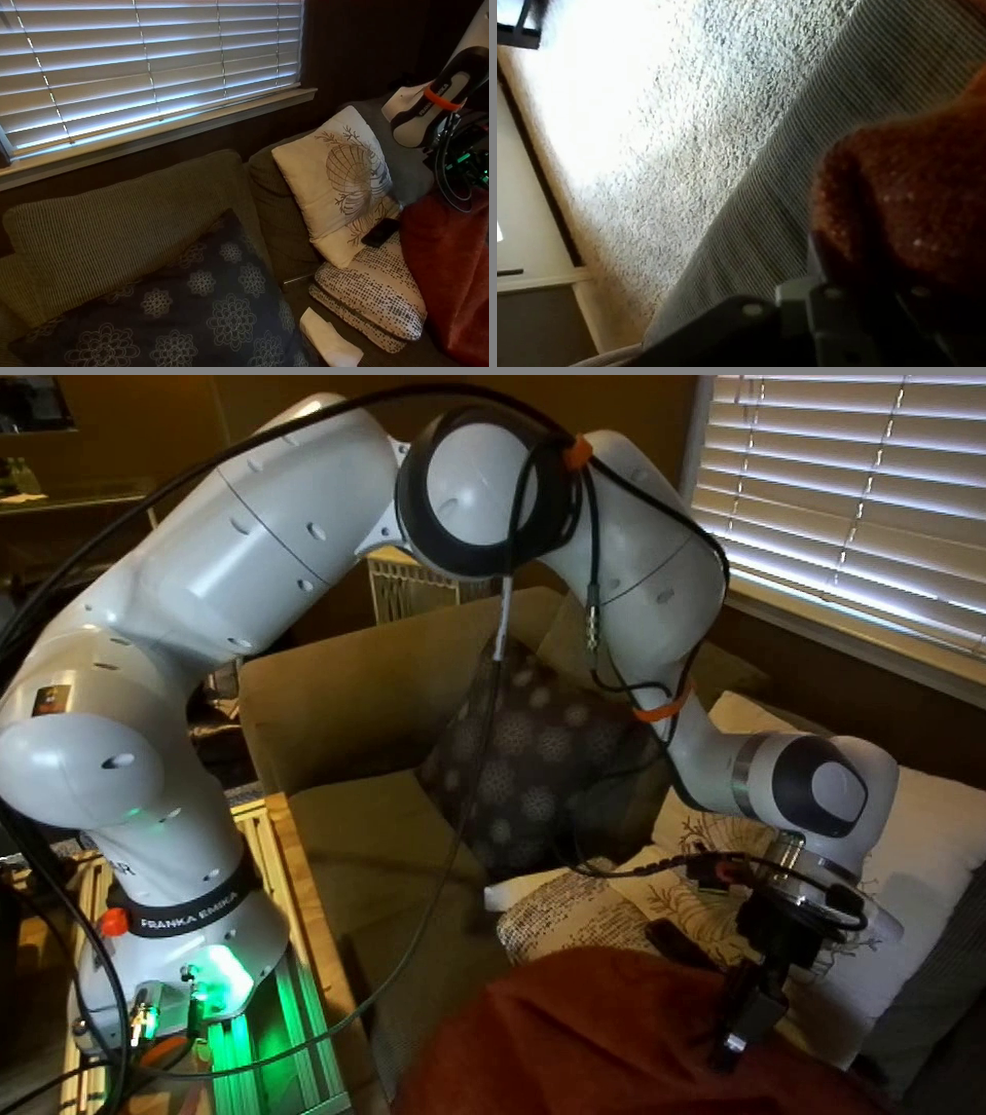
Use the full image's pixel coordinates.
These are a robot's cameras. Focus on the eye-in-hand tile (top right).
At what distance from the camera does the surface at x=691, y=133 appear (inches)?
Roughly 58.0 inches.

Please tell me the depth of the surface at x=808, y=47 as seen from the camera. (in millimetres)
Roughly 1156 millimetres.

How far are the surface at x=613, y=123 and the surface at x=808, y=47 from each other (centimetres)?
Roughly 82.5 centimetres.

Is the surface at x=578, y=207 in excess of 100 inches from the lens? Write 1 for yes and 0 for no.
0

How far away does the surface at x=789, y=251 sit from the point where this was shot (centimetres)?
Roughly 63.4 centimetres.

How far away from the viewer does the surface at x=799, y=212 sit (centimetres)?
Roughly 61.8 centimetres.

